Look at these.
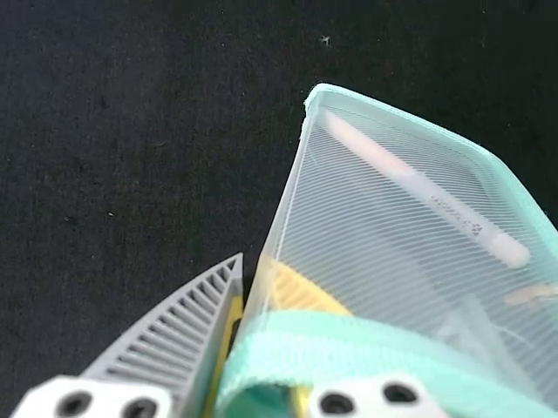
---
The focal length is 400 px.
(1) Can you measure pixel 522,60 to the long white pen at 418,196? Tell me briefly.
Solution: The distance is about 100 millimeters.
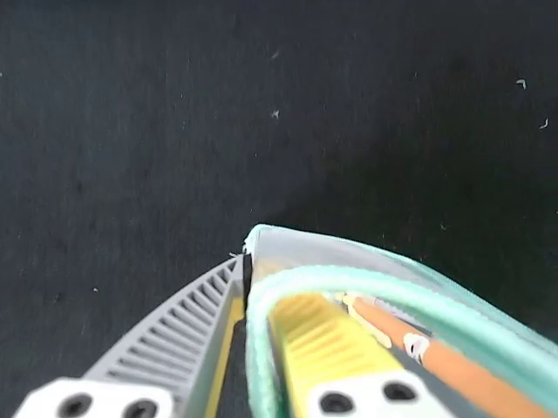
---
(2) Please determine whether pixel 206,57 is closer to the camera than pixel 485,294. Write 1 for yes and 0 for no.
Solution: 1
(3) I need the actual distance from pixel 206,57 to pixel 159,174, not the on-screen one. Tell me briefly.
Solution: Around 55 millimeters.
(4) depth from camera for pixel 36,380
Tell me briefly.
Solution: Its depth is about 207 millimeters.
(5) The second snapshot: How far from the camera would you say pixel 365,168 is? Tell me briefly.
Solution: It's about 181 millimeters away.
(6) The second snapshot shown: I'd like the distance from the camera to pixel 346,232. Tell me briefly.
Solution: Estimated at 188 millimeters.
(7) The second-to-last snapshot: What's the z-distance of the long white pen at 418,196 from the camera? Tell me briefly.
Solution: It's 192 millimeters away.
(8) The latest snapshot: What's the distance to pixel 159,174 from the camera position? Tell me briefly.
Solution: I'd estimate 180 millimeters.
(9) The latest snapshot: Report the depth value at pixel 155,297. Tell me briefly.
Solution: It's about 194 millimeters away.
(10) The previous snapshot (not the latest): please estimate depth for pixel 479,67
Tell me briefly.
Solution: Its depth is about 214 millimeters.
